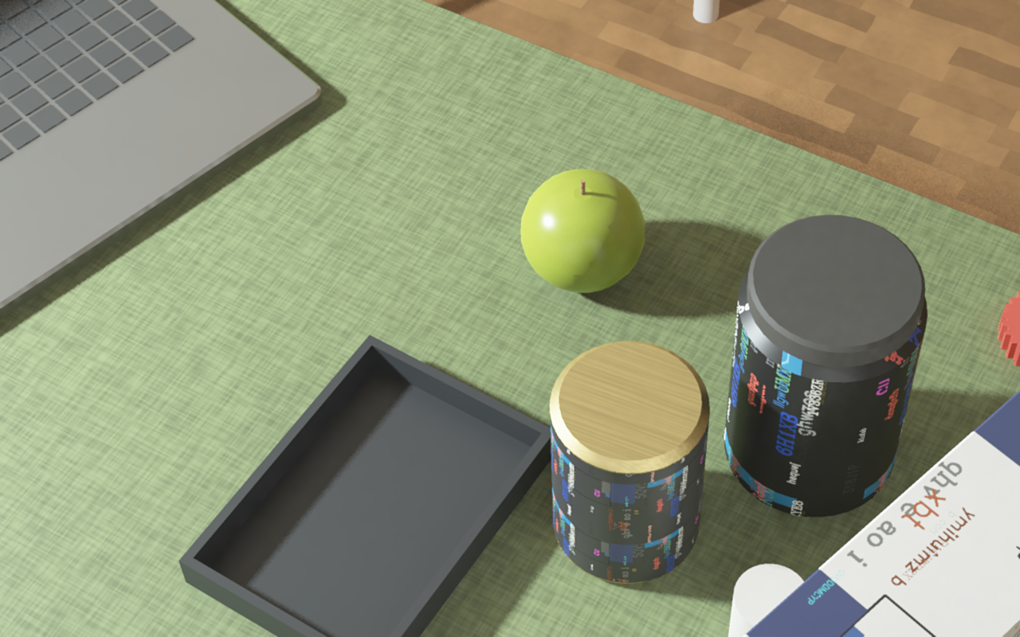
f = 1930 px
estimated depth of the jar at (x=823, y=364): 871 millimetres.
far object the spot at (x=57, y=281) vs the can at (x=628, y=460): The spot at (x=57, y=281).
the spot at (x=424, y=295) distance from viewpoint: 1070 millimetres.
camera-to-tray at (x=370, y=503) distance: 986 millimetres.
